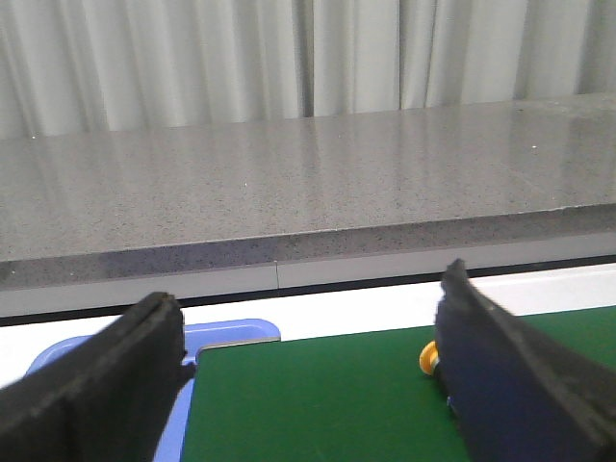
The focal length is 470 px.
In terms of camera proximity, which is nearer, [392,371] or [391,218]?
[392,371]

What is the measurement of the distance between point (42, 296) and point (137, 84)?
27.03 inches

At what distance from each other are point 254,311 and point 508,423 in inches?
21.68

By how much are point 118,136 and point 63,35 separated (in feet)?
0.836

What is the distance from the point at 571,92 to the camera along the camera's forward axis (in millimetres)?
1217

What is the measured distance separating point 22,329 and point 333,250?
41.2cm

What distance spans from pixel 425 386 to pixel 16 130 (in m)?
1.199

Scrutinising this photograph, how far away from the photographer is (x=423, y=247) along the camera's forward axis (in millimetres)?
625

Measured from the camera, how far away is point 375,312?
602mm

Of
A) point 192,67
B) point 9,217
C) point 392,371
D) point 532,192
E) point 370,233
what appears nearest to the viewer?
point 392,371

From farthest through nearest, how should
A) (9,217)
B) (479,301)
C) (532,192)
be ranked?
(9,217) > (532,192) > (479,301)

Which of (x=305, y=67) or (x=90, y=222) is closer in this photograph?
(x=90, y=222)

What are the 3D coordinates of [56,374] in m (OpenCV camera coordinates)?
(-0.041, 0.027, 0.078)

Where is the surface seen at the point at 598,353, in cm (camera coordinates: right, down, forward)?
(24.6, 12.3, 40.4)

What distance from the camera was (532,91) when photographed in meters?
1.246

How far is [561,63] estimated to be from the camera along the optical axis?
3.937 ft

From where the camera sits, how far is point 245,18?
1.086 metres

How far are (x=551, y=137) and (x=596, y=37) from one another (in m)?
0.500

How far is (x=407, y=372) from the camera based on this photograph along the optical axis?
410 millimetres

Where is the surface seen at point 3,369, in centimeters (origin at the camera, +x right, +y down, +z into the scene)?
(-35.0, 18.3, 54.4)

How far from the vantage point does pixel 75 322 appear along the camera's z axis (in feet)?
2.035

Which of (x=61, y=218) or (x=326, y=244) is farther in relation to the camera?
(x=61, y=218)

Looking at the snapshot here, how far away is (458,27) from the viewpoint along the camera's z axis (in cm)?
113.8
